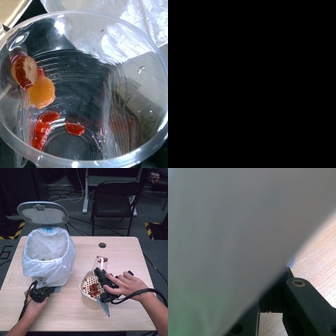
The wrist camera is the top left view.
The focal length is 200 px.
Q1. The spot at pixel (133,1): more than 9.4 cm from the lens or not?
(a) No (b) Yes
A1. b

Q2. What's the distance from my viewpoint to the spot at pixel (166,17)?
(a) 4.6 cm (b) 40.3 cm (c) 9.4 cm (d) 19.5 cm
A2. d

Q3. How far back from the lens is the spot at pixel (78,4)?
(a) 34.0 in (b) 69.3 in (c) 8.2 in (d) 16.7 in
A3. c

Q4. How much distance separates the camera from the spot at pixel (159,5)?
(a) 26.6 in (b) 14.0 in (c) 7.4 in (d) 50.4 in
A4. c

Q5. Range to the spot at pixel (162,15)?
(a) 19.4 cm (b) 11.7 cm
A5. a

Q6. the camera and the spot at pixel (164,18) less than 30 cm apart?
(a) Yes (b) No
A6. a

